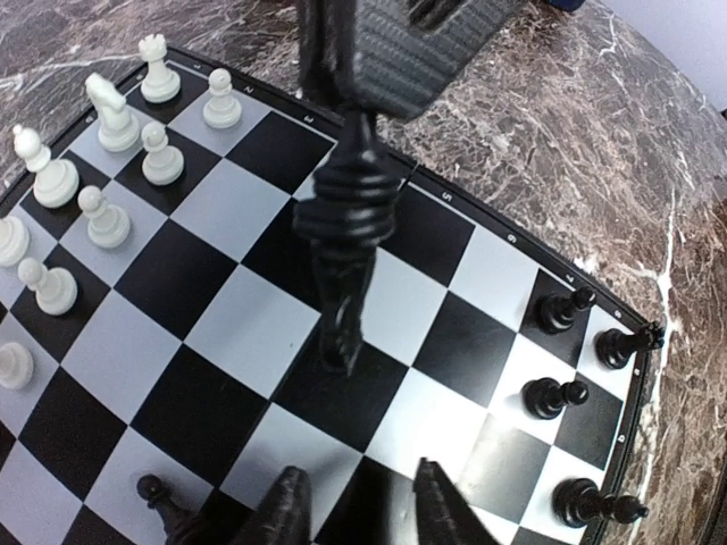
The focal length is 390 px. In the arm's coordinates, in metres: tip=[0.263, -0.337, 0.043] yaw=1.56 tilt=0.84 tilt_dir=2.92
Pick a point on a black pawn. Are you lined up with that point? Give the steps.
Black pawn: pixel (546, 397)
Where the gripper would land if it went straight down: (351, 475)
Error right in the image ≈ 0.067 m
Error up in the image ≈ 0.020 m
Image right, in the arm's axes = (cos(yaw), sin(yaw)) = (cos(1.56), sin(1.56)) = (0.011, 1.000)
Image up, in the arm's axes = (-sin(yaw), cos(yaw)) = (-1.000, 0.011)
Move = error right × image right + error up × image up = 0.067 × (0.011, 1.000) + 0.020 × (-1.000, 0.011) = (-0.019, 0.067) m
Target = tip + move = (0.263, -0.337) + (-0.019, 0.067) = (0.244, -0.270) m
Length of the move = √((-0.019)² + 0.067²) = 0.070 m
Lined up (within 0.02 m)? 0.070 ≥ 0.02, so no
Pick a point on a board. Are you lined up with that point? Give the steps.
Board: pixel (180, 374)
Where the gripper would land if it went straight down: (351, 475)
Error right in the image ≈ -0.052 m
Error up in the image ≈ 0.029 m
Image right, in the arm's axes = (cos(yaw), sin(yaw)) = (cos(1.56), sin(1.56)) = (0.011, 1.000)
Image up, in the arm's axes = (-sin(yaw), cos(yaw)) = (-1.000, 0.011)
Move = error right × image right + error up × image up = -0.052 × (0.011, 1.000) + 0.029 × (-1.000, 0.011) = (-0.030, -0.052) m
Target = tip + move = (0.263, -0.337) + (-0.030, -0.052) = (0.233, -0.389) m
Length of the move = √((-0.030)² + (-0.052)²) = 0.060 m
Lined up (within 0.02 m)? 0.060 ≥ 0.02, so no
